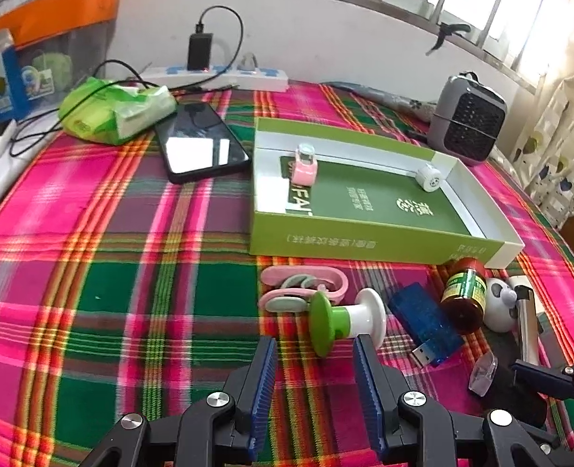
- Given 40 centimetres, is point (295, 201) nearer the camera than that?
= Yes
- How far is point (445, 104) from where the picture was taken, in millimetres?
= 341
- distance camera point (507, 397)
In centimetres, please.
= 11.4
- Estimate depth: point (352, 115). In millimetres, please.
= 428
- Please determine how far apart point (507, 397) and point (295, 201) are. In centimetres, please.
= 20.6
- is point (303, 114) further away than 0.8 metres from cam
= No
